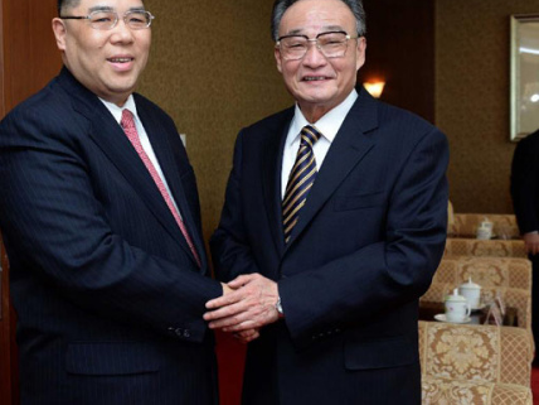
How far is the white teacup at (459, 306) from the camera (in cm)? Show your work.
Edge pixels: (456, 288), (456, 323)
Physical size ~ 16.2 cm
Apparent size = 323 - 288 = 35 px
Focal length ~ 730 px
Depth = focal length * physical size / apparent size = 730 * 16.2 / 35 = 337.9 cm
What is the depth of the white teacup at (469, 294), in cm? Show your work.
Edge pixels: (462, 283), (478, 306)
Physical size ~ 14.0 cm
Apparent size = sqrt((478 - 462)**2 + (306 - 283)**2) = 28 px
Depth = focal length * physical size / apparent size = 730 * 14.0 / 28 = 365.0 cm
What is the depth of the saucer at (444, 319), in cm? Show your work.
Edge pixels: (433, 317), (471, 320)
Physical size ~ 17.9 cm
Apparent size = sqrt((471 - 433)**2 + (320 - 317)**2) = 38 px
Depth = focal length * physical size / apparent size = 730 * 17.9 / 38 = 343.9 cm
